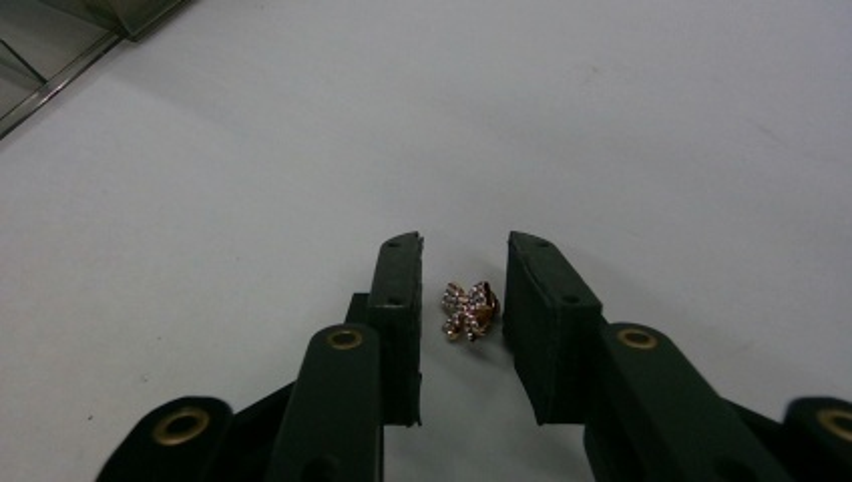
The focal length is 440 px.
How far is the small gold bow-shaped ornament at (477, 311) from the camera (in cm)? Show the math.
Physical span ≈ 1.1 cm
Edge pixels: (445, 311), (497, 311)
Span in the image = 497 - 445 = 52 px
Distance = focal length · physical span / span in the image = 440 · 1.1 / 52 = 9.3 cm
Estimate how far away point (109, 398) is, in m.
0.104
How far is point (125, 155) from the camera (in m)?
0.141
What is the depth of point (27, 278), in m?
0.121
